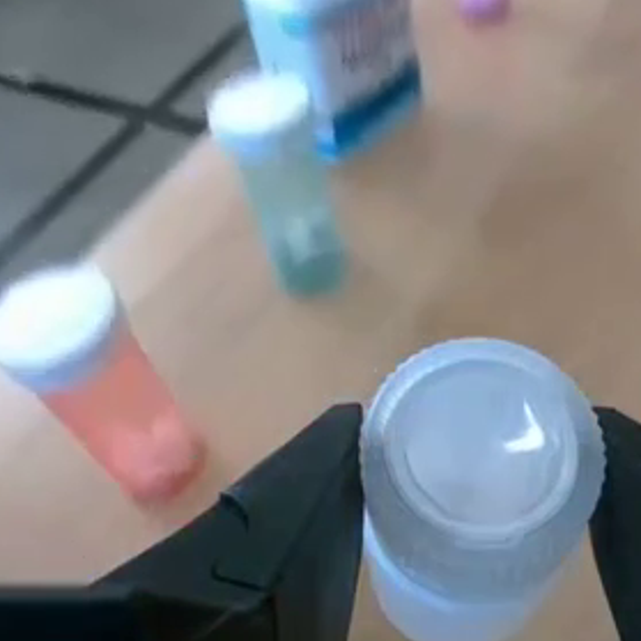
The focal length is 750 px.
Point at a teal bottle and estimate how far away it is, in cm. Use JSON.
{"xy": [281, 184], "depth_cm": 19.3}
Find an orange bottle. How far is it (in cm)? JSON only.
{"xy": [93, 382], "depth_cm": 15.1}
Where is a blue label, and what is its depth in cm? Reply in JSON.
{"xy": [334, 21], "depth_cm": 22.7}
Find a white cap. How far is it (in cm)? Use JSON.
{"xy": [481, 458], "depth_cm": 9.5}
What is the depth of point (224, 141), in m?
0.183
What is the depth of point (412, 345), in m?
0.210
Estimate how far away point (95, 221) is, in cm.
179.3
